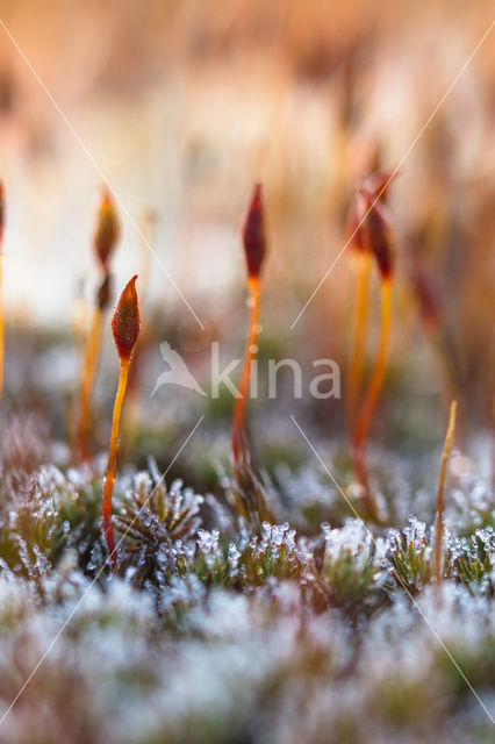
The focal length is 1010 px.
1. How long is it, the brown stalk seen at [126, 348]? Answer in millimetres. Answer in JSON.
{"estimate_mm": 14}
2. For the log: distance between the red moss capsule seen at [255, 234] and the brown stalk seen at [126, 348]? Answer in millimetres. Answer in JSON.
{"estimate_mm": 11}
